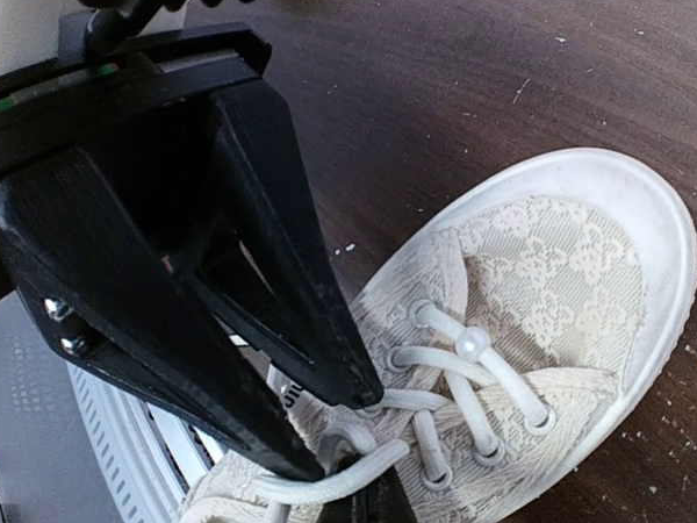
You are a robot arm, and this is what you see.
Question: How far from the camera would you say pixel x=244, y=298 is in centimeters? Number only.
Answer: 10.8

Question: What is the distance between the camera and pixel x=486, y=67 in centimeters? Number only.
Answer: 18.5

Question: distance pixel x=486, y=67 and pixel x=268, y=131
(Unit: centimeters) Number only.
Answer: 15.7

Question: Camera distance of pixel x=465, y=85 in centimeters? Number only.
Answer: 18.8

